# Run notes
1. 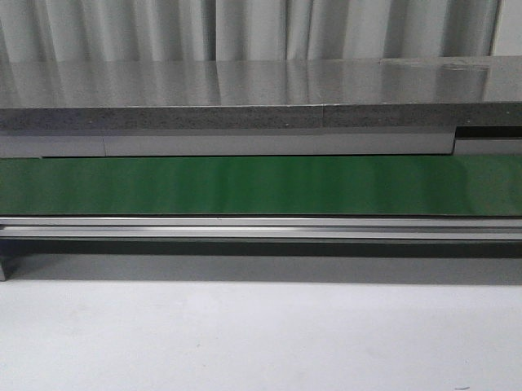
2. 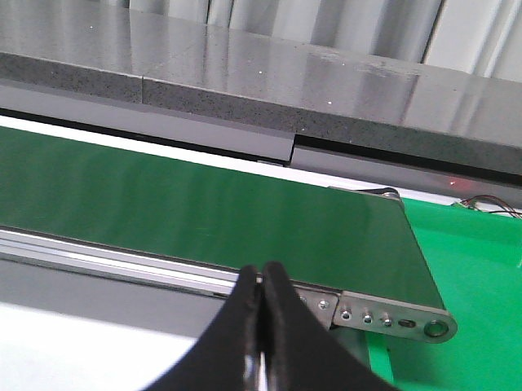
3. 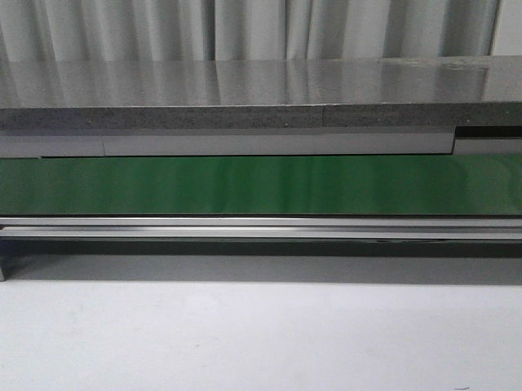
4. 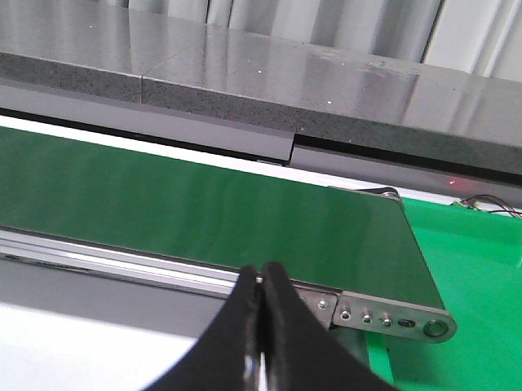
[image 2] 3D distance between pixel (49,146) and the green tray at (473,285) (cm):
45.1
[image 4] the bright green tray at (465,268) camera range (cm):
44.5
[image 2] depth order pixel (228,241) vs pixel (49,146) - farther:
pixel (49,146)
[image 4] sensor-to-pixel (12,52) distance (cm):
55.6
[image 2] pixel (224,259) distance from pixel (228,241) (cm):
2.2
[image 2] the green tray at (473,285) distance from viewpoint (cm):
42.2
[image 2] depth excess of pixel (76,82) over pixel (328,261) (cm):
25.9
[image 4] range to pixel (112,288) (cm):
33.2
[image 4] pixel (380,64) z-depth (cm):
98.5
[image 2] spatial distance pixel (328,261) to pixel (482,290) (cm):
21.5
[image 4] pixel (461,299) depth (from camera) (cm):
39.8
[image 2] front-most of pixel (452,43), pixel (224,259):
pixel (224,259)
